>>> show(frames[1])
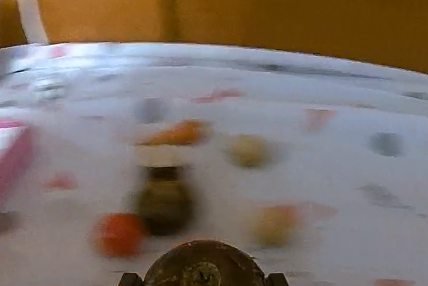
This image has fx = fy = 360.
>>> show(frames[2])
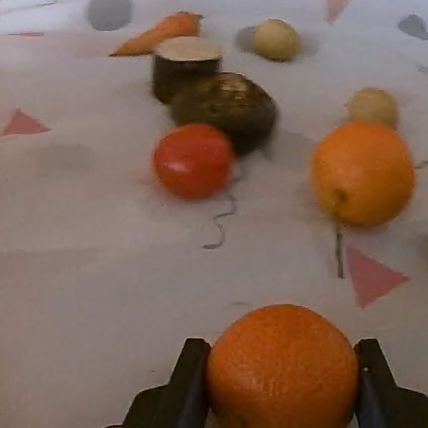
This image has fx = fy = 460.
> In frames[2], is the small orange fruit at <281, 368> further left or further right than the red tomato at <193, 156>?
right
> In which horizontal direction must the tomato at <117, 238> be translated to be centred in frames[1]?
right
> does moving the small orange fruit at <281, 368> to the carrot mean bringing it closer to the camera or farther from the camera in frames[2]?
farther
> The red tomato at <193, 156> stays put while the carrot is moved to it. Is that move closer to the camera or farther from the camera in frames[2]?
closer
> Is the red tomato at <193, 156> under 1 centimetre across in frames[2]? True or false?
False.
